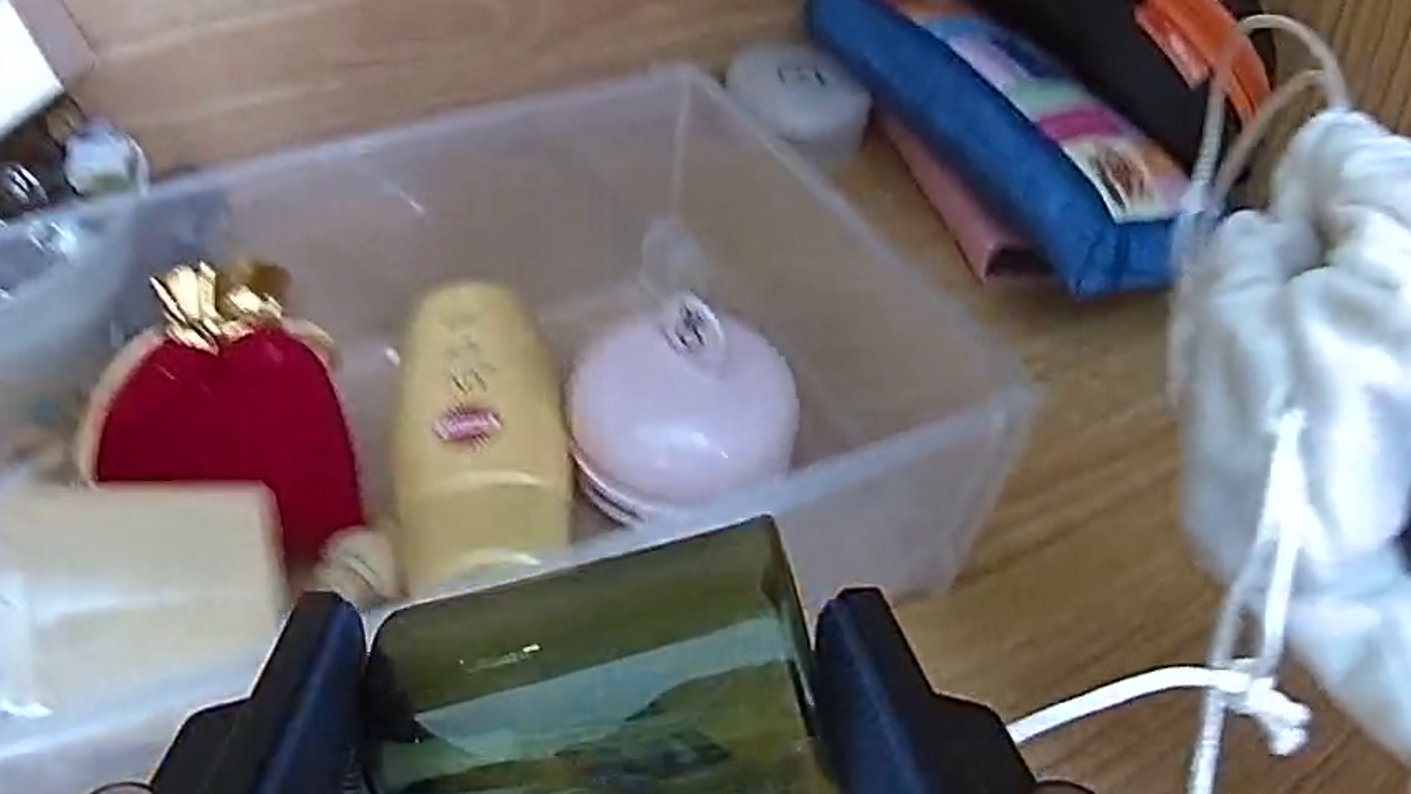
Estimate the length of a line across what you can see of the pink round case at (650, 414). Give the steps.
Physical span ≈ 6.0 cm
Endpoints: (573, 442), (788, 365)
Apparent span = √((788 − 573)² + (442 − 365)²) = 228 px
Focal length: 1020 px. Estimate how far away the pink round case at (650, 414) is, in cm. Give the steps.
Distance = focal length × physical span / apparent span = 1020 × 6.0 / 228 = 26.8 cm
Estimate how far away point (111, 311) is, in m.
0.283
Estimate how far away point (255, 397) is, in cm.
26.1
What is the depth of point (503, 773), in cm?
11.5
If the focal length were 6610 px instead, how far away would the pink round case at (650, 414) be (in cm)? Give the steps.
Distance = focal length × physical span / apparent span = 6610 × 6.0 / 228 = 173.9 cm
